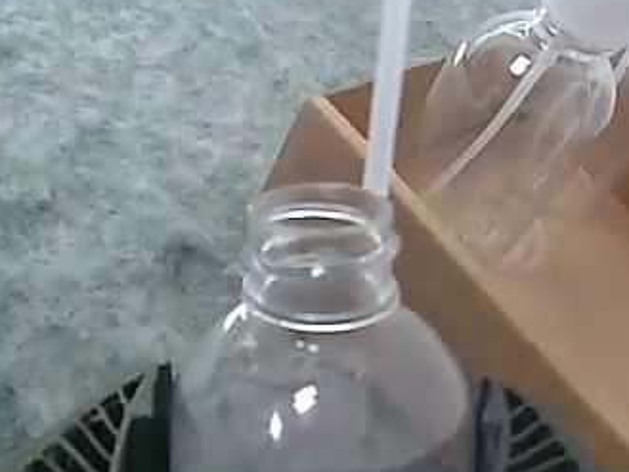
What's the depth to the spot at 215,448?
~11.6 cm

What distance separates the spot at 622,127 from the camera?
~26.7 cm

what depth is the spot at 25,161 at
~25.8 cm

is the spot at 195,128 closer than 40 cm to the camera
yes

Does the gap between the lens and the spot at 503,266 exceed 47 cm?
no

